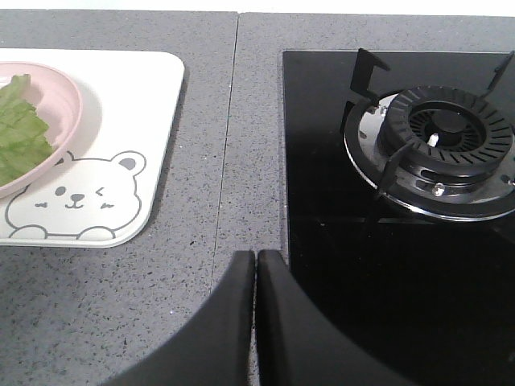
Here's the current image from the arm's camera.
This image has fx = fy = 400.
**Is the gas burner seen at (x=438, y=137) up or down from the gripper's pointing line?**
down

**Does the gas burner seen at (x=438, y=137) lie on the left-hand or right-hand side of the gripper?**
right

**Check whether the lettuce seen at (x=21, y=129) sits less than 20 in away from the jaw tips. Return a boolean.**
true

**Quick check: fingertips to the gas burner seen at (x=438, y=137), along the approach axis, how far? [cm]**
24.7 cm

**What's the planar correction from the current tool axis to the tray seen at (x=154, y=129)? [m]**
0.104 m left and 0.029 m down

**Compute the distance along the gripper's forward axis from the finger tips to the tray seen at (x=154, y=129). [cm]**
30.6 cm

